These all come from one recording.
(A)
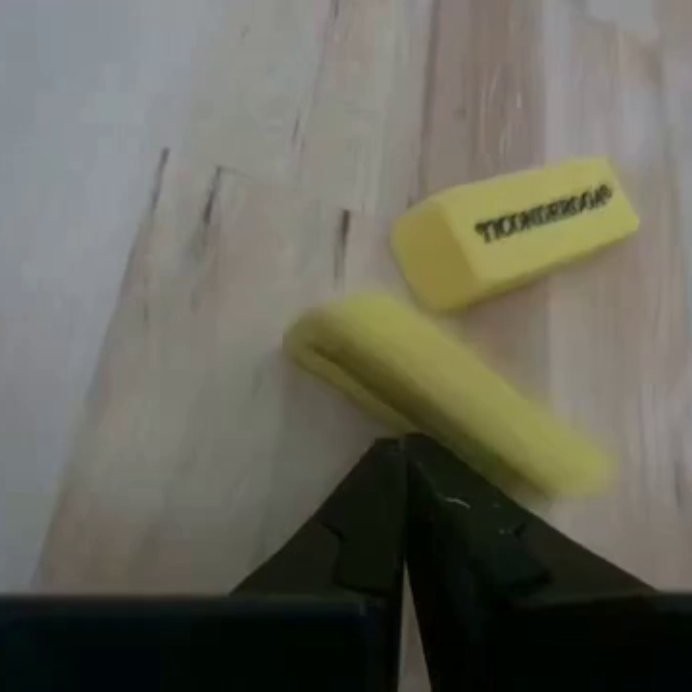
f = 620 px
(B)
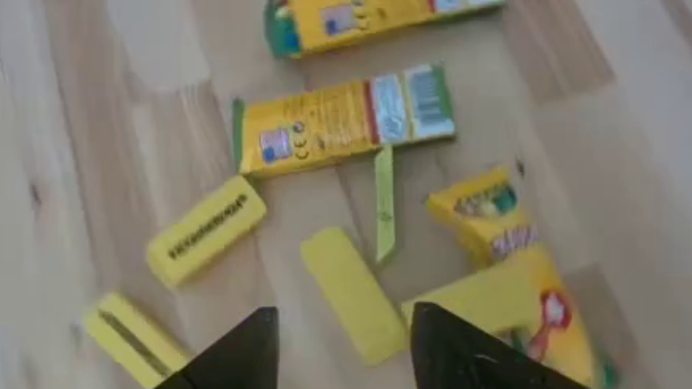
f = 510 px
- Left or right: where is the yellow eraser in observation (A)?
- right
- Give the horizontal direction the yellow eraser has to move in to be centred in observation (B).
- right
